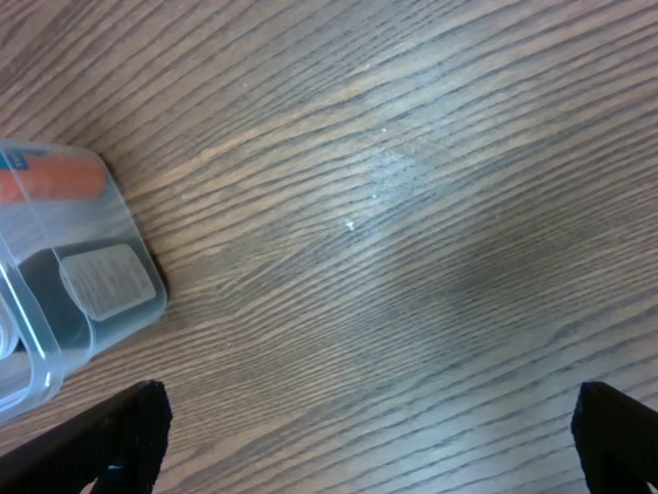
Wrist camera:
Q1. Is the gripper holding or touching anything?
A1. No, the gripper's fingers are apart with nothing between them.

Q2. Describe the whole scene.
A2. A brown surface with dark, wavy grain lines fills most of the view, with a few small pale specks near the middle. At the left edge is a translucent plastic bin with a few items inside, including something orange and something with a white label. Two black gripper fingers show at the bottom corners.

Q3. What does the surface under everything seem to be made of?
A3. Wood, or a wood-look material

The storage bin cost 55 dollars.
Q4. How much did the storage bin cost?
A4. 55 dollars

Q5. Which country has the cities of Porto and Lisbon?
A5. Porto and Lisbon are both in Portugal.

Q6. Could you tell me how far apart the spot at (628, 76) and the container at pixel (13, 358) really are? Give it in centimetres.
A6. 29.8

